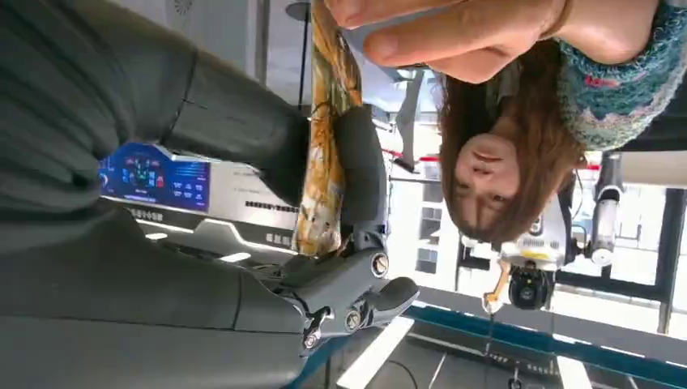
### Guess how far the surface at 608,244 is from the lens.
roughly 1.46 m

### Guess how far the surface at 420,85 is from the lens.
roughly 3.42 m

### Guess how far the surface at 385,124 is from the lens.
roughly 5.39 m

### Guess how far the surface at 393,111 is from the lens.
roughly 5.34 m

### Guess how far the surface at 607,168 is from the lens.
roughly 1.50 m

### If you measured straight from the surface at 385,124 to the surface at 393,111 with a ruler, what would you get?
roughly 0.23 m

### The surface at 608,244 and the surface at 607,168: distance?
roughly 0.32 m

